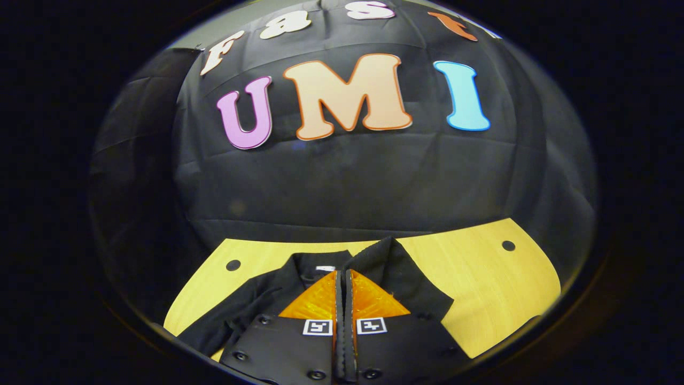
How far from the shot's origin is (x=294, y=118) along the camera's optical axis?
482 mm

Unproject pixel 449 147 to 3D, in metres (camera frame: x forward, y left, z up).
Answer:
(0.424, -0.333, 0.209)

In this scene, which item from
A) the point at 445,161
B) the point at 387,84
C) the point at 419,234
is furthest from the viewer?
the point at 419,234

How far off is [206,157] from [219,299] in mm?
697

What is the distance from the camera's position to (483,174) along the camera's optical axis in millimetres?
419

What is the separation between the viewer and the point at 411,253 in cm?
40.3

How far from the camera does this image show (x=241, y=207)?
68.6cm

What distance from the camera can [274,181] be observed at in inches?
23.91

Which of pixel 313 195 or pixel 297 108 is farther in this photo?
pixel 313 195

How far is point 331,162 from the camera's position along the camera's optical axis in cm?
53.2

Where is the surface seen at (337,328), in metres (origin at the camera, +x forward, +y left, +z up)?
(0.066, 0.001, -0.065)

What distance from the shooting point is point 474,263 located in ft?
1.029

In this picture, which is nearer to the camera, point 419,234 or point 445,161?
point 445,161

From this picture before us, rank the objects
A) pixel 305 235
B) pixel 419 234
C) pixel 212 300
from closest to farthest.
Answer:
pixel 212 300 → pixel 419 234 → pixel 305 235

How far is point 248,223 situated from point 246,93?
2.055 ft

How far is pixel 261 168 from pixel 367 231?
1.539ft

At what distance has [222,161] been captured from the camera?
61.1 cm

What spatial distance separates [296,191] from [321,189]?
0.095 metres

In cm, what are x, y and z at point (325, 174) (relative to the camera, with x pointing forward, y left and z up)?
(55.5, 4.3, 12.6)

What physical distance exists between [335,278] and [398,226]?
499 mm

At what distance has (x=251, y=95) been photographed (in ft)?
1.506

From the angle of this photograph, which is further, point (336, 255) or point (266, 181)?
point (266, 181)

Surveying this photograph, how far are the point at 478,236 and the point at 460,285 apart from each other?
21.9cm
